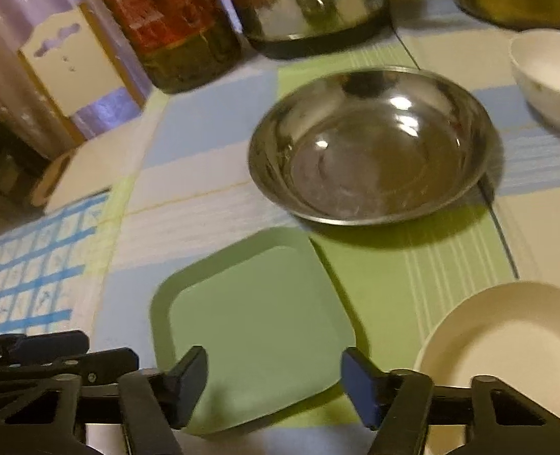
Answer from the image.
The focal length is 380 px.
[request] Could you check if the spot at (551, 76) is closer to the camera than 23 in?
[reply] yes
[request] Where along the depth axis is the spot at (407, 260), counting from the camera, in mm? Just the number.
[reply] 259
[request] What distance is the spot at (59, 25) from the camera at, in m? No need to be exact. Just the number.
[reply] 1.08
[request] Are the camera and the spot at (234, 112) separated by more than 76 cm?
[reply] no
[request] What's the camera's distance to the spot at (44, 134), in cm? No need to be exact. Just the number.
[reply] 178
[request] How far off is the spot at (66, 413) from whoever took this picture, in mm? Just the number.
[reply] 64
